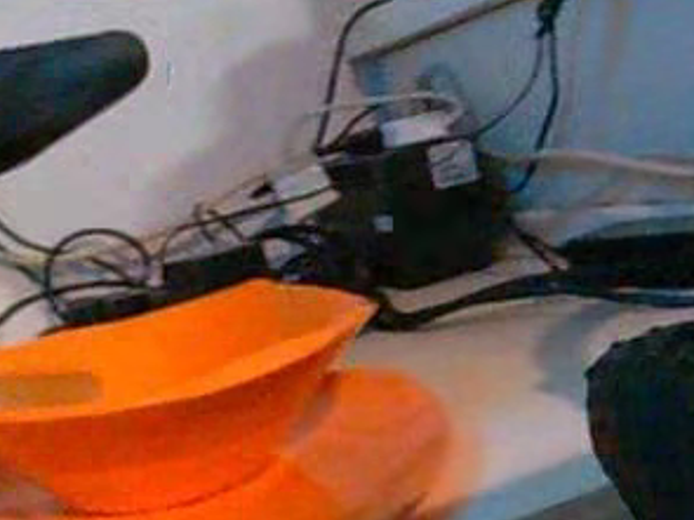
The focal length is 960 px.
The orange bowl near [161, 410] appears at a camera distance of 29 centimetres.
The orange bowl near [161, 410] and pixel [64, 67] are 11 centimetres apart.
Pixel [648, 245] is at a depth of 56 centimetres.
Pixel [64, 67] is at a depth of 23 centimetres.
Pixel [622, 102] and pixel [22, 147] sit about 48 centimetres from each other.
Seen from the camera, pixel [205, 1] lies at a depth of 88 centimetres.
